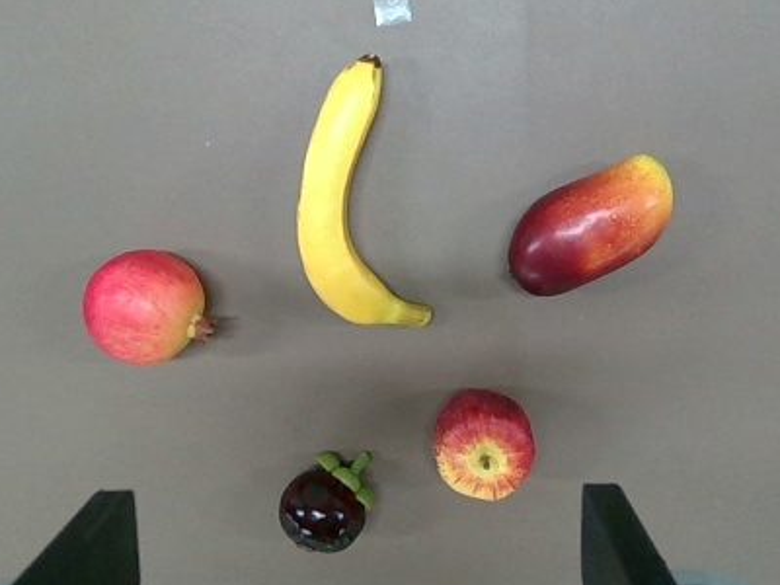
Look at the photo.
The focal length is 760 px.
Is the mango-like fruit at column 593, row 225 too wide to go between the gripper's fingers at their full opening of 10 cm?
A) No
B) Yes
A) No
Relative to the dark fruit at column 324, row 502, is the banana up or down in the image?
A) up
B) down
A) up
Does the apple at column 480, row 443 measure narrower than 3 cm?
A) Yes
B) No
B) No
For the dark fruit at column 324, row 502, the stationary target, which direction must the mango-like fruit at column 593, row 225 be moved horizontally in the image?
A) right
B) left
B) left
